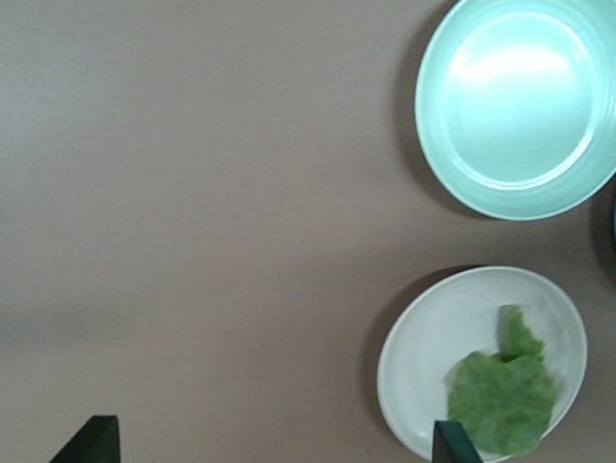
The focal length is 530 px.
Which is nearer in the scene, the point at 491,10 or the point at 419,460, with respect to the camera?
the point at 491,10

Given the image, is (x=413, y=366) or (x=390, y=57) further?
(x=413, y=366)

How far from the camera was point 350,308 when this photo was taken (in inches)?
18.79

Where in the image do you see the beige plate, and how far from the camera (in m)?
(424, 357), 0.492 m

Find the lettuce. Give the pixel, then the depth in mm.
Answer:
[504,393], 496 mm

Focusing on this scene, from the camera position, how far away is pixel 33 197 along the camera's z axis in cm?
42.3

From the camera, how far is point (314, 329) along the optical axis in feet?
1.567

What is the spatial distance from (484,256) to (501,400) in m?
0.140

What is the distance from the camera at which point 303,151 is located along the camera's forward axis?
44.2cm

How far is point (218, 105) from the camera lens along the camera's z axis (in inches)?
16.76

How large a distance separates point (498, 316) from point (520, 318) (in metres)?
0.019

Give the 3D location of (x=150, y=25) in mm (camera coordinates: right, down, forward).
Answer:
(-120, -156, 407)

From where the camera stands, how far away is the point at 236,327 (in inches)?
18.43

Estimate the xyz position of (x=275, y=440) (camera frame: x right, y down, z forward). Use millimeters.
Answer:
(-31, 197, 497)

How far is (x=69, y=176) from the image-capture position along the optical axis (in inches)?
16.64

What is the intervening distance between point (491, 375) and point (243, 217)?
0.895 ft

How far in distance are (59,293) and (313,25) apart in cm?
30.2

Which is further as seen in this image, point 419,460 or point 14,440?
point 419,460

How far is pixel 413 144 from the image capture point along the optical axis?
1.482 feet
